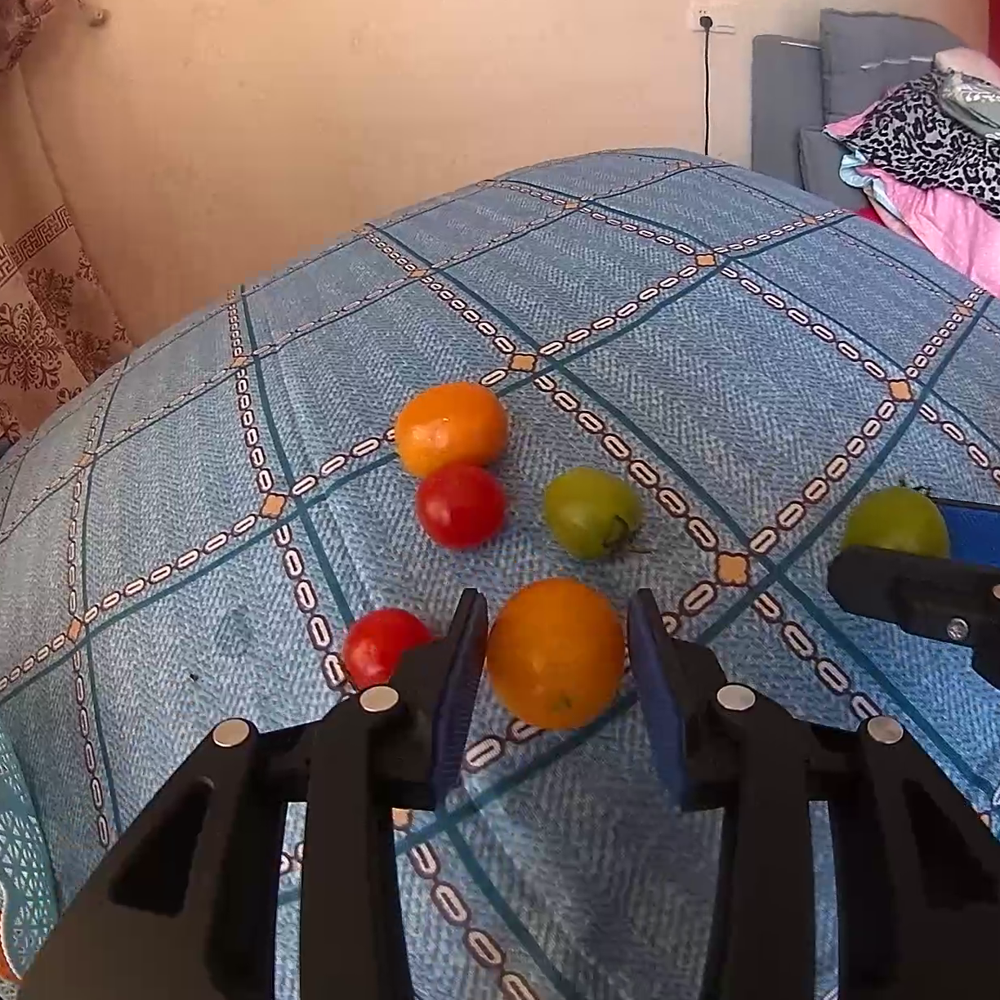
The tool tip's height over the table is 18 millimeters.
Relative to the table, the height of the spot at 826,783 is 59 millimeters.
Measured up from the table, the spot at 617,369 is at 0 millimeters.
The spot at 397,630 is 19 millimeters above the table.
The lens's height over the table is 142 millimeters.
